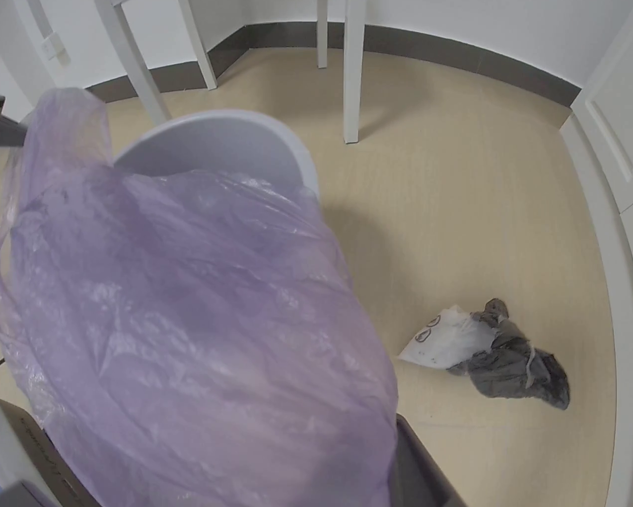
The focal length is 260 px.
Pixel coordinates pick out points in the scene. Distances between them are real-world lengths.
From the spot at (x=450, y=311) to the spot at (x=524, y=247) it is 23.3 centimetres.
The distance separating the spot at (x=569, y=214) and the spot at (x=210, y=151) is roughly 67.2 centimetres.
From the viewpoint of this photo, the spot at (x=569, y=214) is 39.3 centimetres away.
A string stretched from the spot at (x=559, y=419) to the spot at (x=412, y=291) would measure 33.2 centimetres.
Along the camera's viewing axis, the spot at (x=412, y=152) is 49.9 centimetres out.
